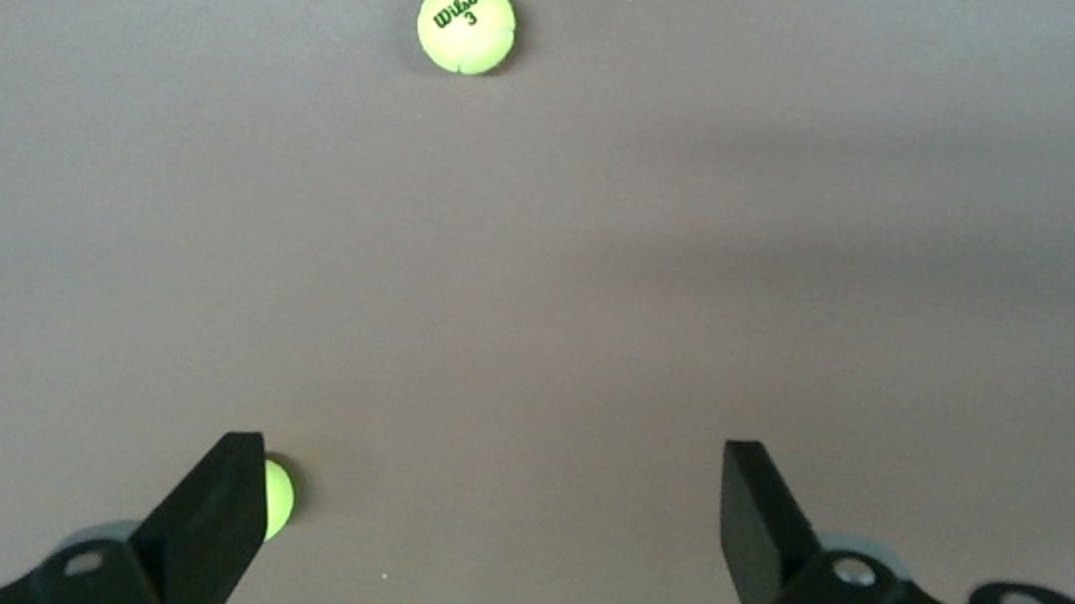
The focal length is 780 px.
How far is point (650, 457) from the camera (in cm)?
65.2
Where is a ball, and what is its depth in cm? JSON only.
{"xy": [468, 17], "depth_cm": 52.7}
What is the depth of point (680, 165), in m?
0.607
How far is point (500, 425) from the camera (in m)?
0.648
